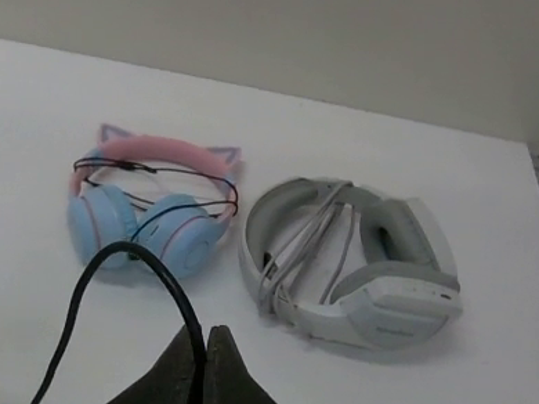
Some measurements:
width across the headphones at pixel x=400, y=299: 8 in
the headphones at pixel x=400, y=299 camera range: 18 in
